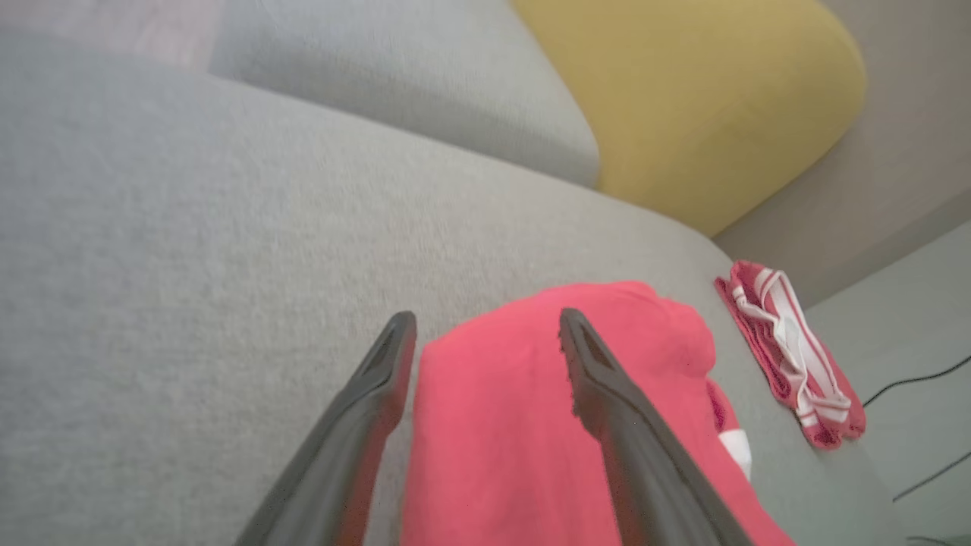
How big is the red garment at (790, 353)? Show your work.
Physical size ≈ 19.2 cm
Edge pixels: (737, 263), (841, 439)
Size in the image = √((841 − 737)² + (439 − 263)²) = 204 px
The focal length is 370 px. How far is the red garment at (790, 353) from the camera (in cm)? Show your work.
Depth = focal length × physical size ÷ size in the image = 370 × 19.2 ÷ 204 = 34.8 cm
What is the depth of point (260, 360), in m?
0.132
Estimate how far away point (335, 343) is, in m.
0.150
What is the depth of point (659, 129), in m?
0.618
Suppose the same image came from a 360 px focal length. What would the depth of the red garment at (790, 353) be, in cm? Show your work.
Depth = focal length × physical size ÷ size in the image = 360 × 19.2 ÷ 204 = 33.9 cm
